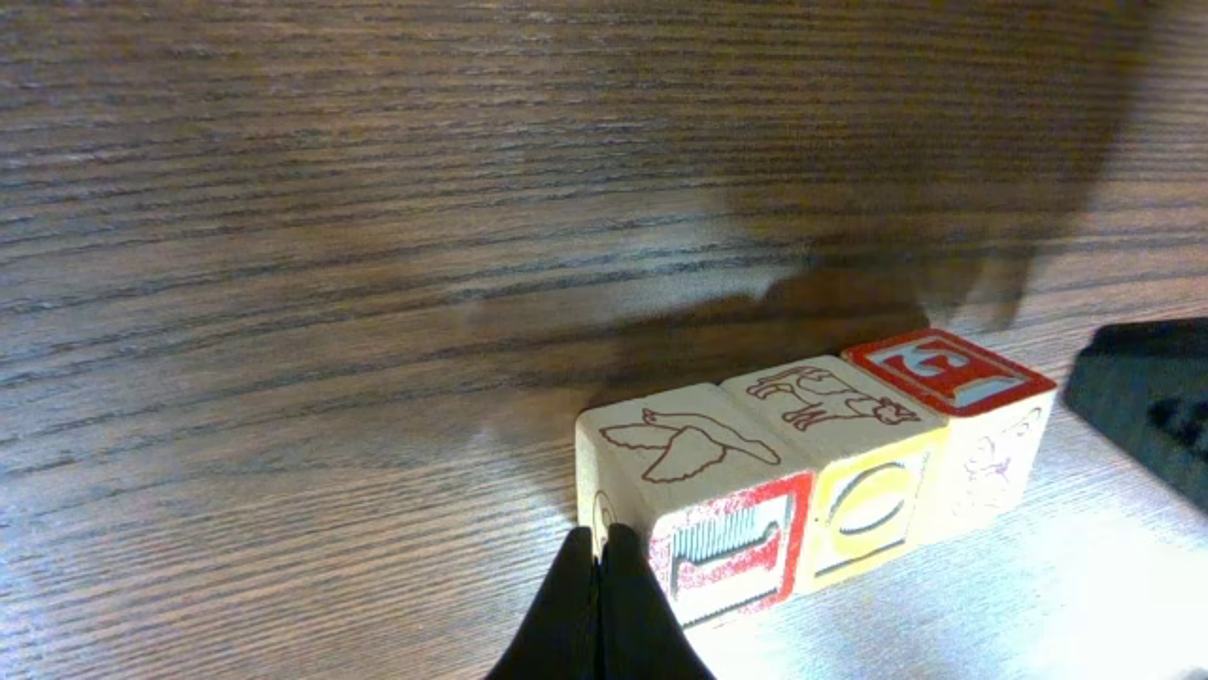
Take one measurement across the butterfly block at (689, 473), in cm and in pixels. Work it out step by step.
Actual span ≈ 4.0 cm
Endpoints: (671, 391), (721, 613)
Span in pixels = √((721 − 671)² + (613 − 391)²) = 228 px
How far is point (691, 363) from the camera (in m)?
0.12
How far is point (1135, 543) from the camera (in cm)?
25.7
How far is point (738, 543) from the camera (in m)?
0.10
